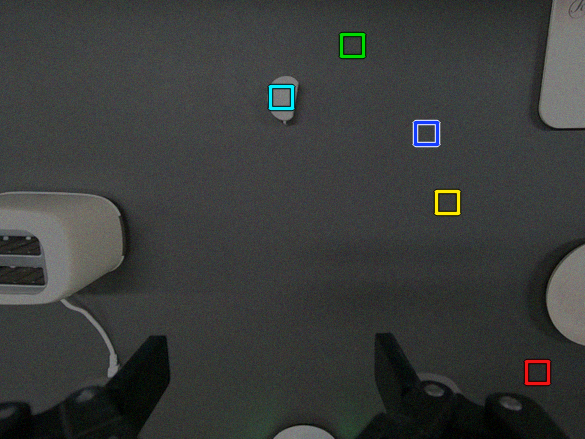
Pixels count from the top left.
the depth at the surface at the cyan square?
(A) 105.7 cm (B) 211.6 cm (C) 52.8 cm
C
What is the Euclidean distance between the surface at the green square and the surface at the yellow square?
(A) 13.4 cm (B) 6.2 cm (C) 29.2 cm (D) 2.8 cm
C
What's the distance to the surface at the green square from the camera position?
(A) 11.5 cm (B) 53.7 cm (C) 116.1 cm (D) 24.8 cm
B
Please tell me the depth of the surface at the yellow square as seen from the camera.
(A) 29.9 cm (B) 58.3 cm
B
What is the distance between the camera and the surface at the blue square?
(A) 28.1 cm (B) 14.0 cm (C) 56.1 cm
C
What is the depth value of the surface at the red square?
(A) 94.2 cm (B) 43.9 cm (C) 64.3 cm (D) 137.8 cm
C
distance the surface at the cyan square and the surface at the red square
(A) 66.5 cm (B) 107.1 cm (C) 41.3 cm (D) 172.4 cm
A
